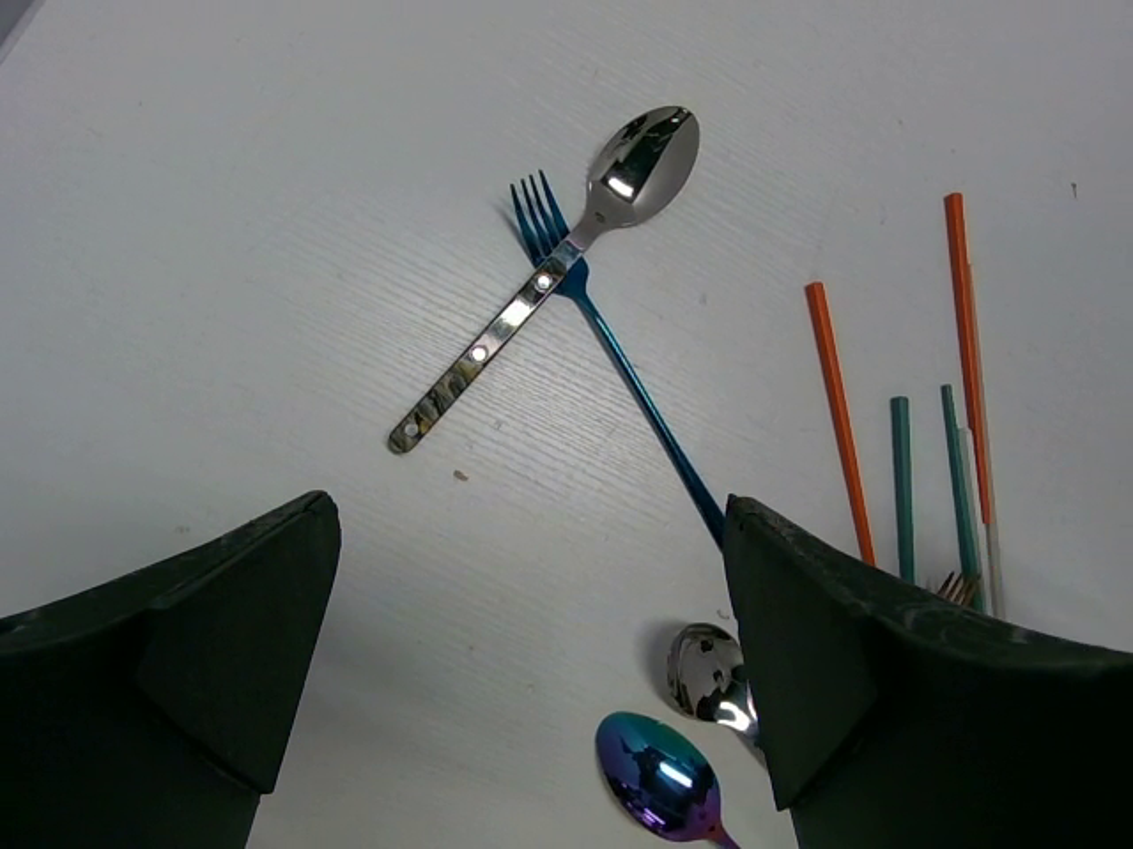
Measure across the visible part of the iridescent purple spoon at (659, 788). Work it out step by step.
Physical span: about 4.5 cm
Edges: (624, 806), (709, 764)
Apparent span = sqrt((709 - 624)^2 + (806 - 764)^2) = 95 px
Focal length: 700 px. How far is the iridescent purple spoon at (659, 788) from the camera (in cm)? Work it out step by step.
Distance = focal length * physical span / apparent span = 700 * 4.5 / 95 = 33.2 cm
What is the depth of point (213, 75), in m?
0.309
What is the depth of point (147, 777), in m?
0.081
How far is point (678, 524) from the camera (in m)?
0.349
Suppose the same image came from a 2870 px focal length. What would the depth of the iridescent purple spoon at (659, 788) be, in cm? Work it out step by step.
Distance = focal length * physical span / apparent span = 2870 * 4.5 / 95 = 135.9 cm
